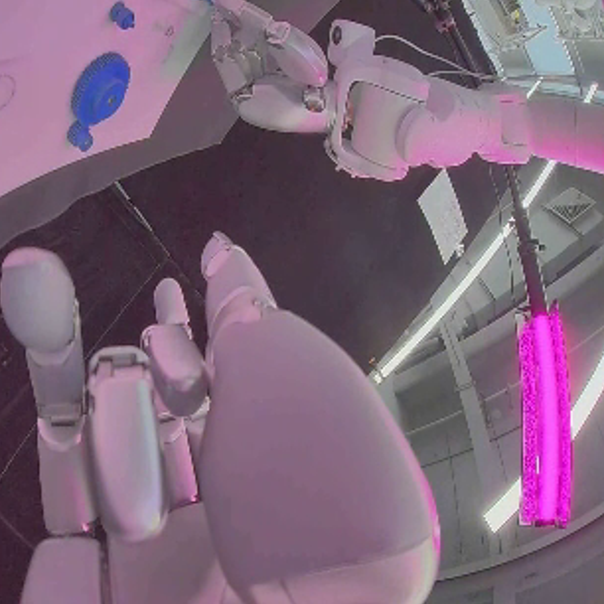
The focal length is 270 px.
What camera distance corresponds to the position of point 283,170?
3.217ft

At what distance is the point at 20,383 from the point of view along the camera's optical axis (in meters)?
0.41

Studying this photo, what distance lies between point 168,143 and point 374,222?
2.925ft

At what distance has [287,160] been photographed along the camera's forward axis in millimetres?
966

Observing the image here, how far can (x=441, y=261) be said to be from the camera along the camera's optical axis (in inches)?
49.31

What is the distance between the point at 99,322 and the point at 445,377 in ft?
10.66

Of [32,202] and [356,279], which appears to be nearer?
[32,202]

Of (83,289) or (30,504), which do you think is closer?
(30,504)

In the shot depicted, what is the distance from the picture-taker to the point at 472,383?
7.434ft

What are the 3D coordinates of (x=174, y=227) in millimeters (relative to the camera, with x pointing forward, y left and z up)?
(939, 480, 240)

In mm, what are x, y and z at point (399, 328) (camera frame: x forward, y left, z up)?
(1297, -487, -97)

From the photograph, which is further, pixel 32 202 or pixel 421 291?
pixel 421 291

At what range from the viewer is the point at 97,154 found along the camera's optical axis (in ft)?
0.81

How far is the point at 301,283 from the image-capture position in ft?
3.71

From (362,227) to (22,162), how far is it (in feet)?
3.66

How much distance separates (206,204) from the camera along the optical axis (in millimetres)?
952

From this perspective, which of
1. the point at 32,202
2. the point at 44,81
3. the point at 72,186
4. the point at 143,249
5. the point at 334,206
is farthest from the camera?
the point at 334,206

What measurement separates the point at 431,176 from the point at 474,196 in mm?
317

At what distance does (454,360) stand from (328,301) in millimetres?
2071

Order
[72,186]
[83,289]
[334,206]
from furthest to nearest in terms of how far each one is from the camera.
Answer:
1. [334,206]
2. [83,289]
3. [72,186]

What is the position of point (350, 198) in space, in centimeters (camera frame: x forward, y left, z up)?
(108.0, -20.4, 33.9)

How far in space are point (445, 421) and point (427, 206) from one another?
2266 millimetres

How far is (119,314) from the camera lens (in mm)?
726
